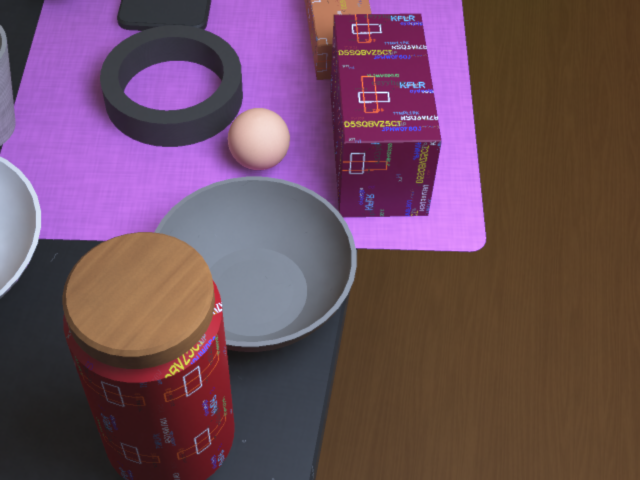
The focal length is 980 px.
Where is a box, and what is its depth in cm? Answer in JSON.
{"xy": [383, 116], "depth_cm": 61.7}
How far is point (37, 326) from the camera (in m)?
0.608
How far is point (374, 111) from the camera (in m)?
0.619
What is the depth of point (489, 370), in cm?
133.3
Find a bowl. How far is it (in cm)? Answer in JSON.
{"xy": [268, 257], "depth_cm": 63.7}
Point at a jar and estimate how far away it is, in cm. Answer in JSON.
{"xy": [151, 356], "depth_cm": 42.8}
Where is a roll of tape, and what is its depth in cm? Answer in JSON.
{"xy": [167, 50], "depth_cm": 74.2}
